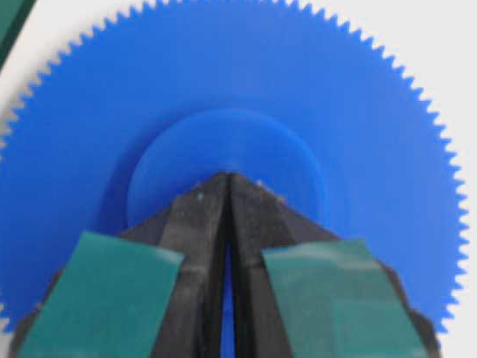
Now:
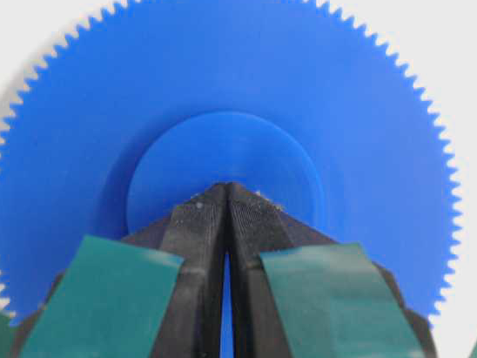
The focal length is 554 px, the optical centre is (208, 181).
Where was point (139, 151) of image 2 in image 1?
moved
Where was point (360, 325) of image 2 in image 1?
on the gripper
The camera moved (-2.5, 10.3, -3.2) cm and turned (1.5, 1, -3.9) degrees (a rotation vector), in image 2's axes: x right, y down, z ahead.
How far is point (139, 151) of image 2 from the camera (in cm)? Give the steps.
In image 1: it moved, so can't triangulate
Depth by eye ~ 16.5 cm
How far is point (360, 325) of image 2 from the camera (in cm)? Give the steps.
In image 1: it moves with the camera, so can't triangulate
Depth by eye ~ 6.9 cm
